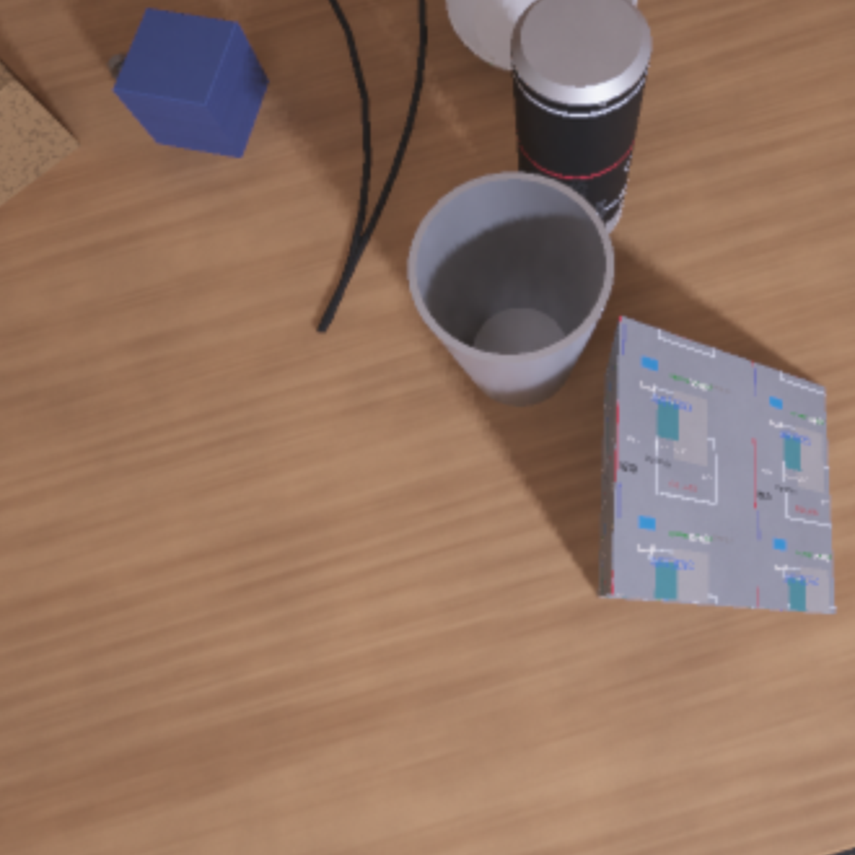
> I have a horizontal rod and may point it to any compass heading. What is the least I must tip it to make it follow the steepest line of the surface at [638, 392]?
39 deg
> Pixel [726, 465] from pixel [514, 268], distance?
12.8 cm
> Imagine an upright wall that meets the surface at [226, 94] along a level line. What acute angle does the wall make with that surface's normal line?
89 deg
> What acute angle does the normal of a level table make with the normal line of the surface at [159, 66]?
0 deg
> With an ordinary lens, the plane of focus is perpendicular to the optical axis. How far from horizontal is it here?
15 deg
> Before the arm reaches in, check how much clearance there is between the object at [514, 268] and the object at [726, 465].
0.8 cm
